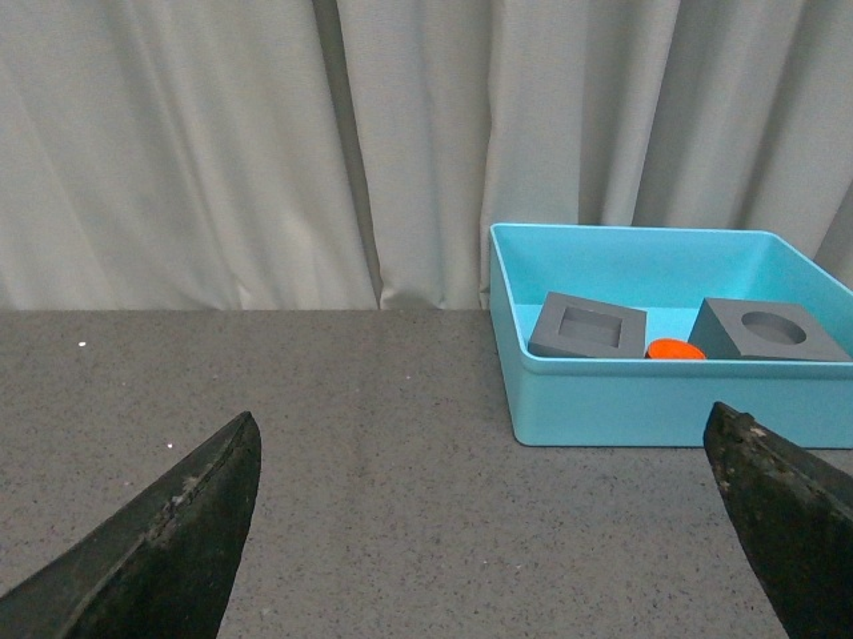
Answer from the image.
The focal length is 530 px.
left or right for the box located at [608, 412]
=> right
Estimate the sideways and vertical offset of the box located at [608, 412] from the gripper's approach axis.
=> right 5.3 inches, down 8.0 inches
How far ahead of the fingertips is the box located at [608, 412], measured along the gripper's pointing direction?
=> about 10.0 inches
